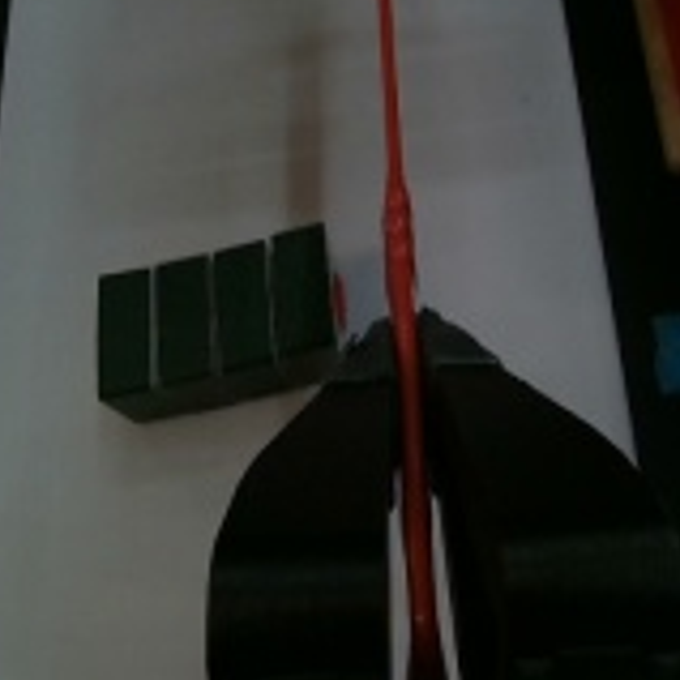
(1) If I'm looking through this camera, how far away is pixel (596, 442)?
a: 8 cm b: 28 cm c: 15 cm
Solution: a: 8 cm
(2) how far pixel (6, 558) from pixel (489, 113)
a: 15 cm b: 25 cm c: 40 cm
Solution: b: 25 cm
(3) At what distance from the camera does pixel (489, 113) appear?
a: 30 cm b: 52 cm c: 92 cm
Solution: a: 30 cm
